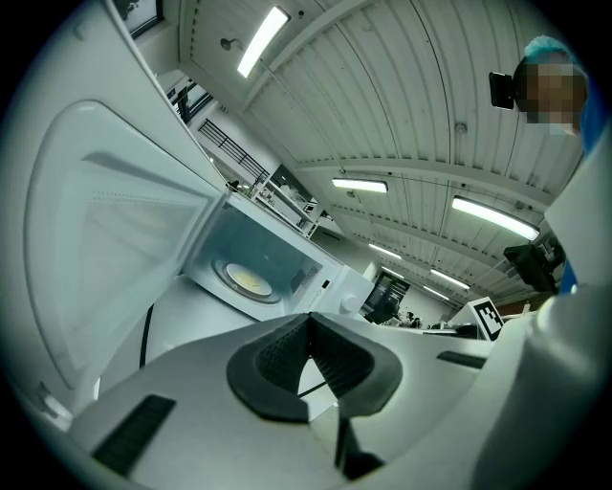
Q1. Taking depth into account, what's the distance between the spot at 297,134 and the spot at 269,161? A rough figure will do.
A1. 1.2 metres

Q2. The spot at 269,161 — depth? A rough figure will do.
A2. 3.3 metres

Q3. Looking at this photo, is the spot at 297,134 or the spot at 382,122 farther from where the picture was taken?
A3. The spot at 297,134

Q4. Depth of the spot at 403,201 from the viewer? A rough figure will do.
A4. 2.3 metres

